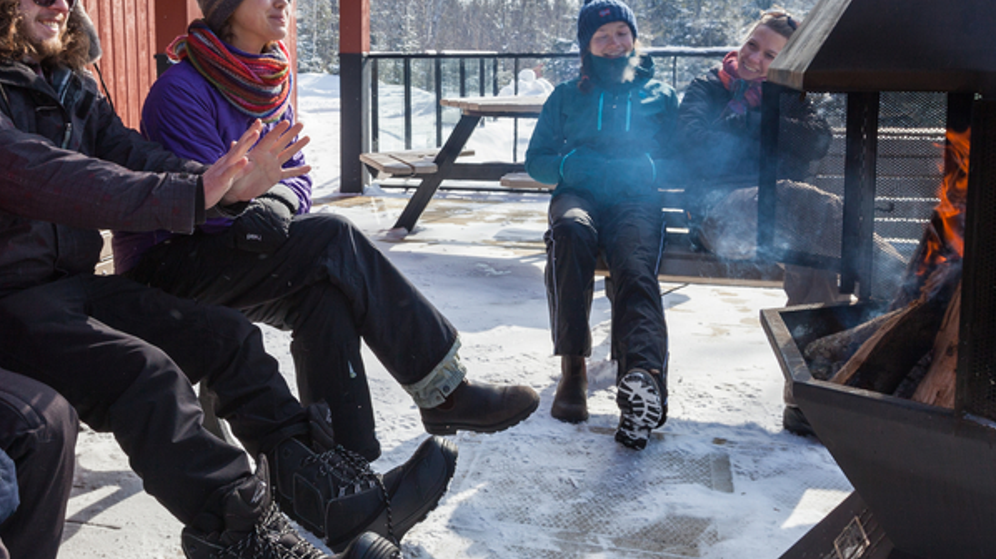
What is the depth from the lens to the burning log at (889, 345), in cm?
189.6
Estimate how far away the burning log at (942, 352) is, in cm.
178.1
